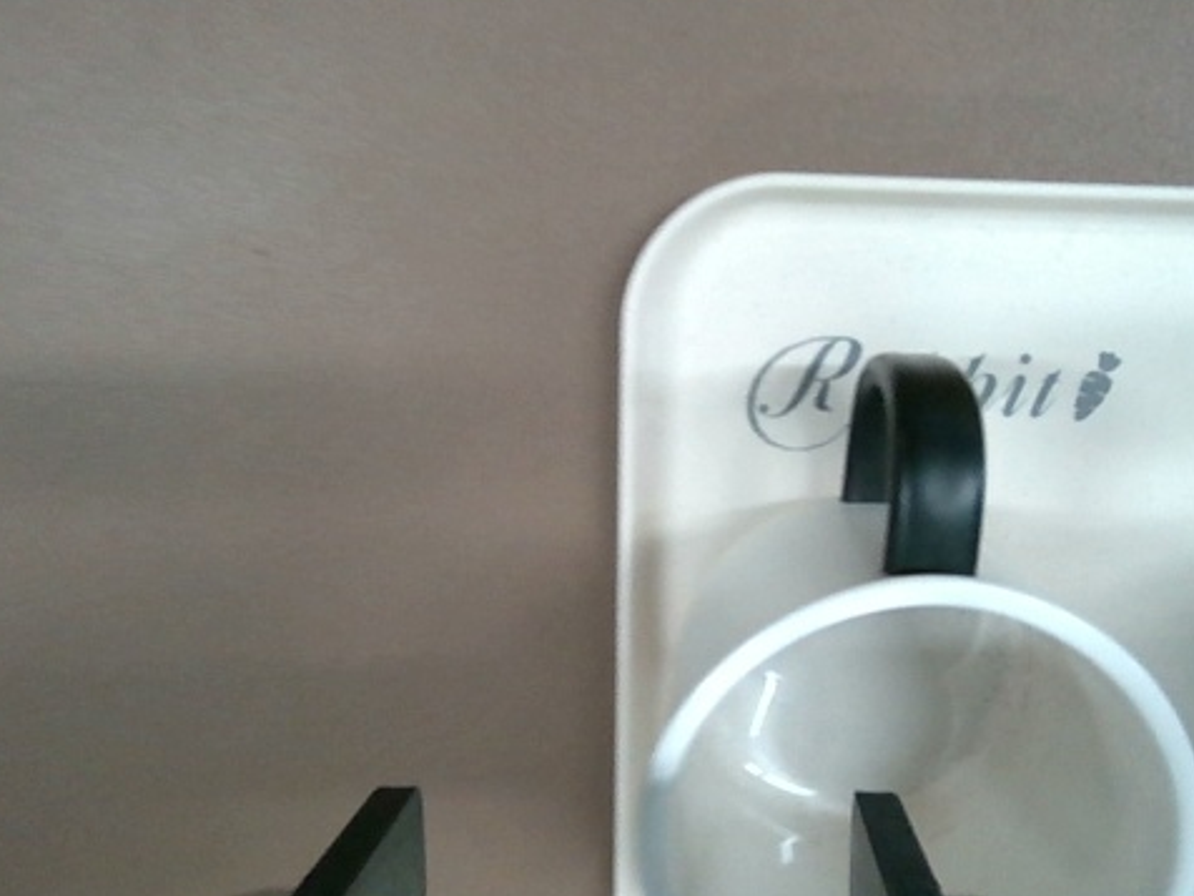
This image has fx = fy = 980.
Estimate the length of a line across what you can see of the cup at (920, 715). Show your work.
Real size ~ 8.2 cm
Endpoints: (643, 890), (1074, 618)
Size in the image = sqrt((1074 - 643)**2 + (890 - 618)**2) = 510 px
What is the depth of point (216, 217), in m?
0.23
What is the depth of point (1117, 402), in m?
0.23
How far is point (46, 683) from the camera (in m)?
0.26
